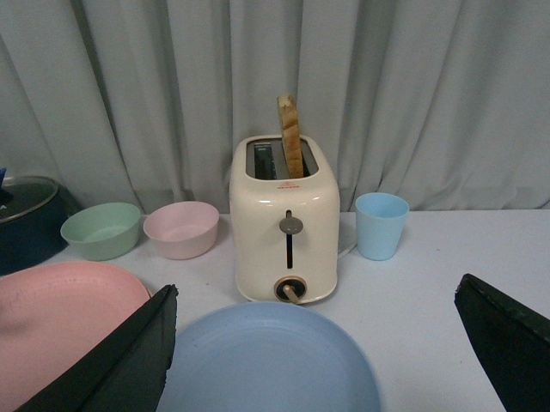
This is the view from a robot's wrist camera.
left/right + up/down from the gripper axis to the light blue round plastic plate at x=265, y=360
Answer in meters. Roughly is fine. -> 0.02 left / 0.26 down
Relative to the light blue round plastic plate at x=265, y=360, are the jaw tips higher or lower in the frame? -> higher
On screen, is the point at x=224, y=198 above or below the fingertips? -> above
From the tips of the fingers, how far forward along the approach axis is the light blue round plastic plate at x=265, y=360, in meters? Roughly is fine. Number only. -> 0.16
